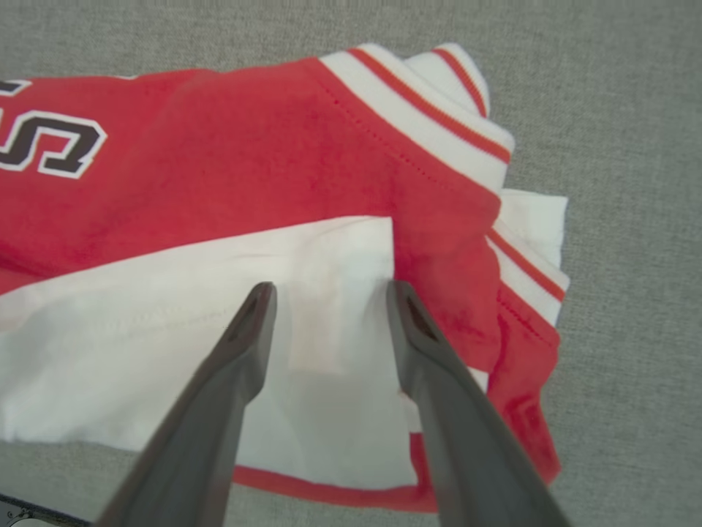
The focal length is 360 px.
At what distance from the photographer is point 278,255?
0.121 metres

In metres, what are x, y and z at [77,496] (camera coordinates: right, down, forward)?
(-0.119, 0.102, 0.144)

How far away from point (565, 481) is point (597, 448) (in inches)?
0.70

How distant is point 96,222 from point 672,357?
0.716 feet

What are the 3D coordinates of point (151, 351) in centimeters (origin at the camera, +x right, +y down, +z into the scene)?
(-6.7, 3.0, 11.6)

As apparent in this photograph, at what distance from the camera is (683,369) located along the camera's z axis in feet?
0.469

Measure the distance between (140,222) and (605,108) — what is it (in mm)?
174

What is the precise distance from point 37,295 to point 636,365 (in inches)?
8.46

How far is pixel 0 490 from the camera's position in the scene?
0.144 metres

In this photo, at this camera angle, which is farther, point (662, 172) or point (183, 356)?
point (662, 172)

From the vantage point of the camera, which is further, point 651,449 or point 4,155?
point 651,449

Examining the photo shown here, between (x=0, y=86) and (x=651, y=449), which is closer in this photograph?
(x=0, y=86)

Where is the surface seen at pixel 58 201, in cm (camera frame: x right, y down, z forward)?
(-10.7, -2.3, 12.1)

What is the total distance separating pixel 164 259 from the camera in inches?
4.67

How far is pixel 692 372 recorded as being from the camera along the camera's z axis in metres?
0.143

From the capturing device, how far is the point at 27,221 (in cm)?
12.2

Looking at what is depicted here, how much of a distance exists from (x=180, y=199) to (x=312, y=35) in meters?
0.078

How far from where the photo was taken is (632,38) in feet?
0.456

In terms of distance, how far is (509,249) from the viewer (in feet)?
0.416

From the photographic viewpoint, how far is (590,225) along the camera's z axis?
13.9 cm

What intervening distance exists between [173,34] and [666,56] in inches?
7.33
